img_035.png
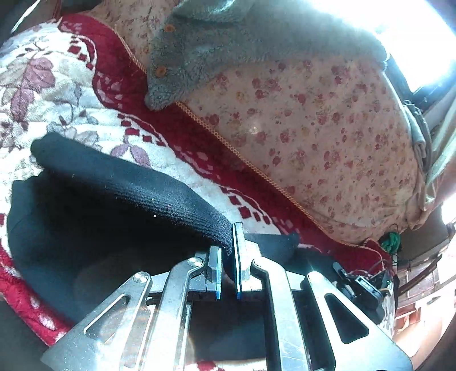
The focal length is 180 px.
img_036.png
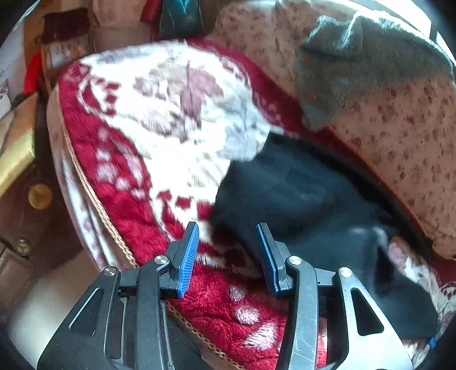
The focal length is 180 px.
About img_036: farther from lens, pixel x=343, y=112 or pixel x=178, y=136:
Pixel x=343, y=112
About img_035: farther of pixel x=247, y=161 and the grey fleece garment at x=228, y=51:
Pixel x=247, y=161
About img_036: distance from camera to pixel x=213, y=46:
0.41 meters
